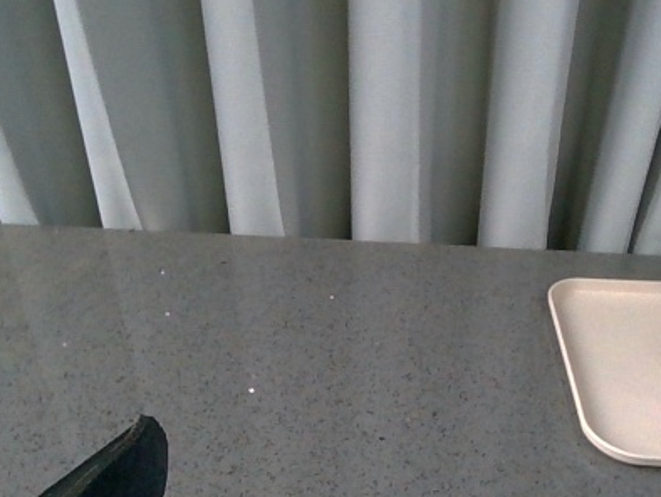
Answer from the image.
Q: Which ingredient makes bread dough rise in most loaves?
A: Yeast
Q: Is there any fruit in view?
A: No, there is no fruit in view.
Q: Which is farther away in this picture, the spot at pixel (383, 39) or the spot at pixel (322, 227)?
A: The spot at pixel (322, 227), by depth.
Q: Can you tell how far the spot at pixel (564, 380) is from the camera? No need to be exact.
A: Depth: 482 mm.
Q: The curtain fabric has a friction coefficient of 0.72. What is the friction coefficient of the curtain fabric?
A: The curtain fabric's friction coefficient is 0.72.
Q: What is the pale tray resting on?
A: The pale tray is on a grey speckled surface.
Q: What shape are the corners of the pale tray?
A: The visible corners of the tray are rounded.
Q: camera to the plate near (658, 368) distance pls
No need to be exact.
A: 491 mm.
Q: From where this photo was taken, how far away is the spot at pixel (353, 187)? No need to be exact.
A: 692 mm.
